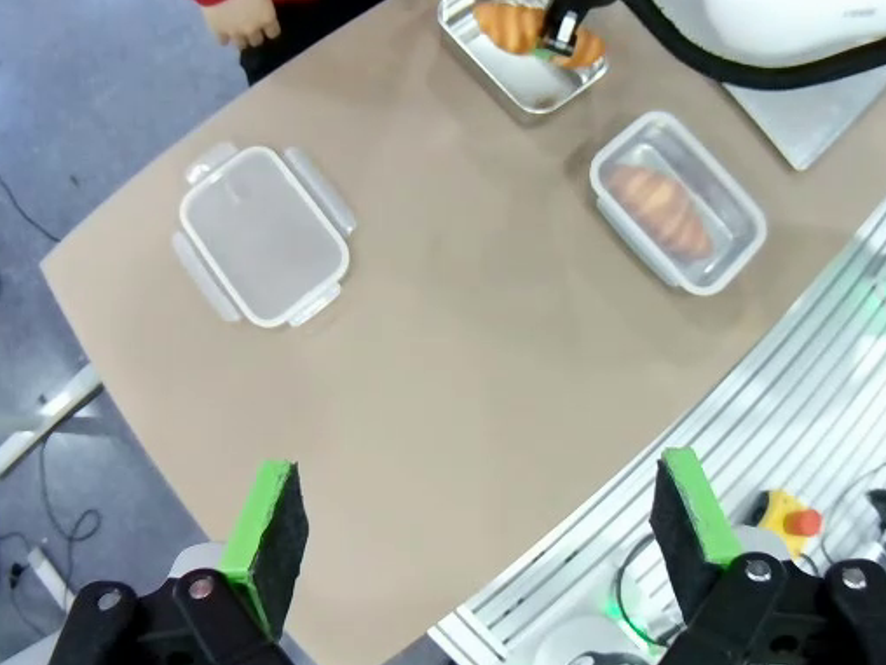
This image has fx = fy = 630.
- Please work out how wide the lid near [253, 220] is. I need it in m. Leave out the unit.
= 0.133
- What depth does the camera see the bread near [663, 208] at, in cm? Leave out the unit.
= 65.6
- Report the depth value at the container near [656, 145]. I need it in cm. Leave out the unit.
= 69.5
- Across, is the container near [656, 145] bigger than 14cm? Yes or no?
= yes
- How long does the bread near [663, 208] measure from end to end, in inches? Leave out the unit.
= 5.3
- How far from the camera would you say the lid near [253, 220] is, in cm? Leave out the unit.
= 65.0
